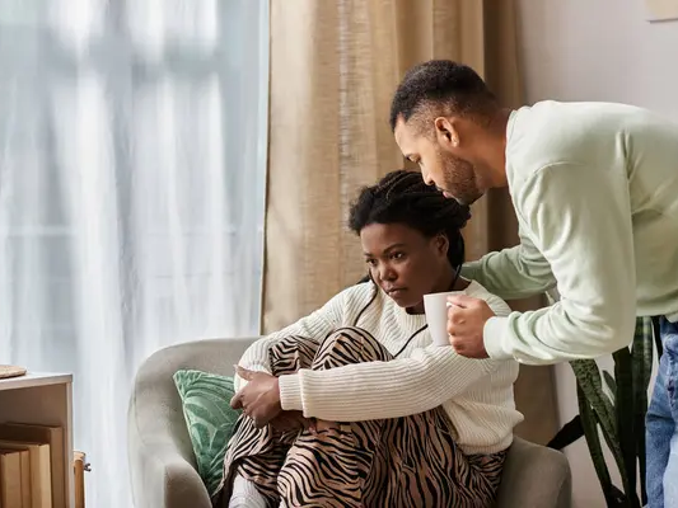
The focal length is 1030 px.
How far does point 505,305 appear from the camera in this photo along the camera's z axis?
2120mm

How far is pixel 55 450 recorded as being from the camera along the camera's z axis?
6.80 ft

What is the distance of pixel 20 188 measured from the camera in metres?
2.32

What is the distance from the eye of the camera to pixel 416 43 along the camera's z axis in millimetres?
2902

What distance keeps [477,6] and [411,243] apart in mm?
1145

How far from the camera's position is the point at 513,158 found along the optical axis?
1513 millimetres

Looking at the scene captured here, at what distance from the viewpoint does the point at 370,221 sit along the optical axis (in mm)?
2136

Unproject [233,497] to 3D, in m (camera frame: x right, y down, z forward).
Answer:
(-0.20, 0.45, 1.91)

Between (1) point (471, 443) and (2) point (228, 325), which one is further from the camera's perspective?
(2) point (228, 325)

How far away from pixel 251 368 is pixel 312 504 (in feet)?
1.26

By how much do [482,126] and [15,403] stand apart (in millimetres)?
1167

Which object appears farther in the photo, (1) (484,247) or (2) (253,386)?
(1) (484,247)

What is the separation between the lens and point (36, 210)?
2.35 m

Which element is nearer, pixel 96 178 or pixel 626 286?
pixel 626 286

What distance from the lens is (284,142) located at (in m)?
2.67

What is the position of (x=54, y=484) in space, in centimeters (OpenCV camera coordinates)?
(-57, 46, 207)

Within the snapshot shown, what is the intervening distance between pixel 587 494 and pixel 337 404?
148 cm

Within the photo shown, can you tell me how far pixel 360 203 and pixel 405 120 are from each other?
0.49 metres

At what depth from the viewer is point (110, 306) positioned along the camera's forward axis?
8.07ft

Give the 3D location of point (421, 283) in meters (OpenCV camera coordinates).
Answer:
(0.17, 0.06, 2.12)

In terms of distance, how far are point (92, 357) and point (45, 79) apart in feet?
2.16

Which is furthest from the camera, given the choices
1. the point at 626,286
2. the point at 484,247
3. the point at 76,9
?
the point at 484,247

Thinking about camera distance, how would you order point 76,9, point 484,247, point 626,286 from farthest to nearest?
point 484,247 → point 76,9 → point 626,286
